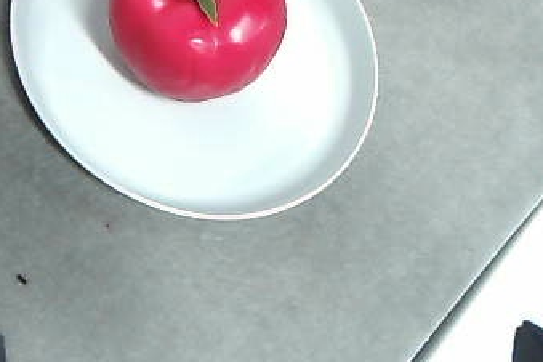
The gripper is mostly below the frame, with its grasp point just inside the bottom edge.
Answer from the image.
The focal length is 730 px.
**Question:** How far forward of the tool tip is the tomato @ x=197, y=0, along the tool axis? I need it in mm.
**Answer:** 204 millimeters

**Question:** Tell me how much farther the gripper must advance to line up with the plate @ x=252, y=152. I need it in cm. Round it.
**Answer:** 24 centimeters

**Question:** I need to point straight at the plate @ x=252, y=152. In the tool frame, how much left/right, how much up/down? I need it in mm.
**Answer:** 6 millimeters to the left, 48 millimeters down

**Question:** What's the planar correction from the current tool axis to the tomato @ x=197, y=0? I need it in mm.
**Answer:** 28 millimeters to the left, 31 millimeters up

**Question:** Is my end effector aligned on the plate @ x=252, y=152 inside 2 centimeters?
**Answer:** No

